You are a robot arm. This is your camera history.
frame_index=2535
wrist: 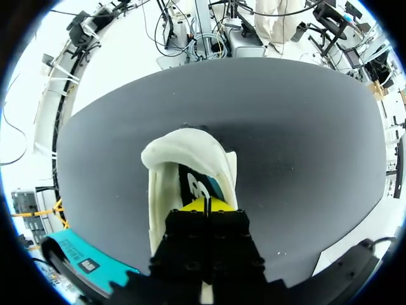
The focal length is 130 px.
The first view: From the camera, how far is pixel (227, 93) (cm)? 18.8 centimeters
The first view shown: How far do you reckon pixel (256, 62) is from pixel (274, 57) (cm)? 120.5 centimeters
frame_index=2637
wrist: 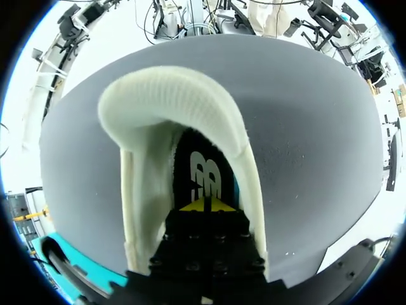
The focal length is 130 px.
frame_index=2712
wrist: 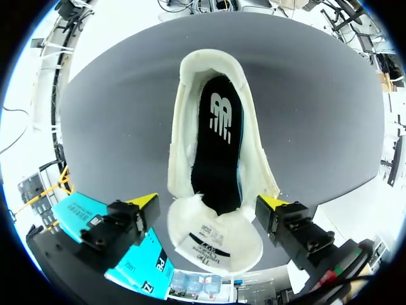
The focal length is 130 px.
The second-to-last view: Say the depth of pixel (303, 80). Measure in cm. 14.4 centimeters
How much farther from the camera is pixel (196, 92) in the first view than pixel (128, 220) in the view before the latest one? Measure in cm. 13.0 centimeters
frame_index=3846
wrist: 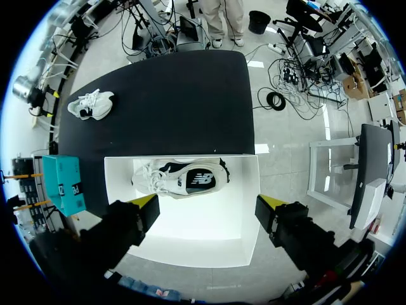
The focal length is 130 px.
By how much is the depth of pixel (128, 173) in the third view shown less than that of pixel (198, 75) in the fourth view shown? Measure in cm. 16.7 centimeters
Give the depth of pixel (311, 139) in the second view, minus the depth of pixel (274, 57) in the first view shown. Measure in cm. -82.1 centimeters
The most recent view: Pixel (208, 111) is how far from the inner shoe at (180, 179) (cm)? 22.2 centimeters
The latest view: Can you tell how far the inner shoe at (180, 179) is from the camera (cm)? 29.6 centimeters
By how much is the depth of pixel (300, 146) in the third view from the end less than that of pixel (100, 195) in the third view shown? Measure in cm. 13.8 centimeters
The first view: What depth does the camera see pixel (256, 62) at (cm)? 18.9 centimeters
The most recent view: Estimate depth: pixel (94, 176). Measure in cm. 43.0 centimeters
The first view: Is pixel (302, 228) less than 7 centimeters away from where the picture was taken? no
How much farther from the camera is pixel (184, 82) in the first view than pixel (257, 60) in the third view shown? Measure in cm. 3.4 centimeters
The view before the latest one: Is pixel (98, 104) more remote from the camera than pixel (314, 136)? yes
